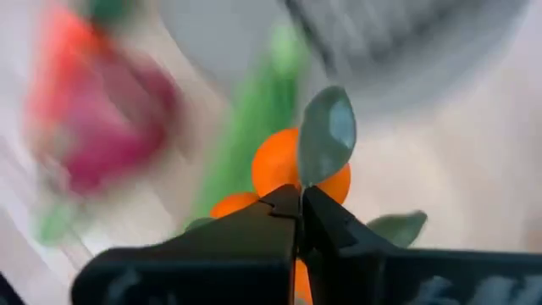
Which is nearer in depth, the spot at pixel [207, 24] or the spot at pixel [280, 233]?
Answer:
spot at pixel [280, 233]
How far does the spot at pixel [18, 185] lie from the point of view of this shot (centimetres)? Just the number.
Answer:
28.7
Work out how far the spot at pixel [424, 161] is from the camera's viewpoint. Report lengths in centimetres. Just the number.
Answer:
27.3
